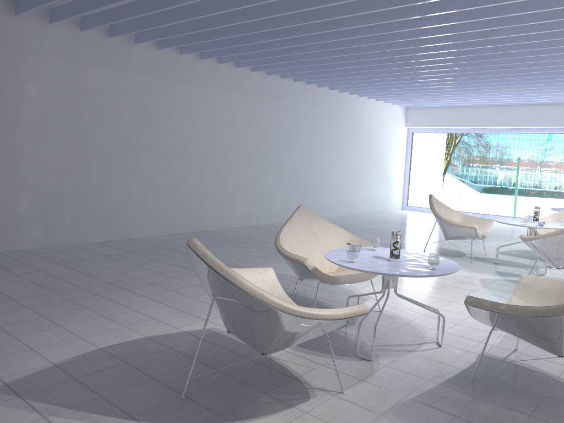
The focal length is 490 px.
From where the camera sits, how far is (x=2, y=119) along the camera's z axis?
505 centimetres

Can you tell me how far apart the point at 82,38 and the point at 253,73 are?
110 inches

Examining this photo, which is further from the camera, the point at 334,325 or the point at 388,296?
the point at 388,296

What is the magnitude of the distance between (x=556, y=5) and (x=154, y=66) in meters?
4.55

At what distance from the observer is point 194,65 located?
6824 mm

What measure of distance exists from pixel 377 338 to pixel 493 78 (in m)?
5.64

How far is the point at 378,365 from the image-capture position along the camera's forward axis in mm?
2747

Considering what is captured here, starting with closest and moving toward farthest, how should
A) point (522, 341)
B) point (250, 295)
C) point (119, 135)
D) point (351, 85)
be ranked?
1. point (250, 295)
2. point (522, 341)
3. point (119, 135)
4. point (351, 85)

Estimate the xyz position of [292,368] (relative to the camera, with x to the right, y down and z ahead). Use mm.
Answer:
(55, 852, 2647)

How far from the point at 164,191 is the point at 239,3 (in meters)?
3.04

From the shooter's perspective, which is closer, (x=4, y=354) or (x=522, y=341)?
(x=4, y=354)

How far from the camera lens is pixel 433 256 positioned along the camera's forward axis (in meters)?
2.79

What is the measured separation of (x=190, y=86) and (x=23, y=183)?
2590mm

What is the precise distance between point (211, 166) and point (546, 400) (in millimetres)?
5607

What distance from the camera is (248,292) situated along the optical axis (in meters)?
2.07

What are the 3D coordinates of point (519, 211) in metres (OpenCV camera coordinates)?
(5.73, -0.01, 11.81)

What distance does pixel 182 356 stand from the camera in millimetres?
2742

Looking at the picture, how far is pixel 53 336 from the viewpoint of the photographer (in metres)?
2.94

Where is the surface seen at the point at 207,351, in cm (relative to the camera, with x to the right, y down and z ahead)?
(-43, 81, 282)

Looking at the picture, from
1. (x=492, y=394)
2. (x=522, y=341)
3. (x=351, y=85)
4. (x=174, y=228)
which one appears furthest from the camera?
(x=351, y=85)

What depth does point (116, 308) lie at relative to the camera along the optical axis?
351 centimetres

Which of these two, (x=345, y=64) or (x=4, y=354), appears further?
(x=345, y=64)

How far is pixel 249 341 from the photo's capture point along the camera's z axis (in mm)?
2300
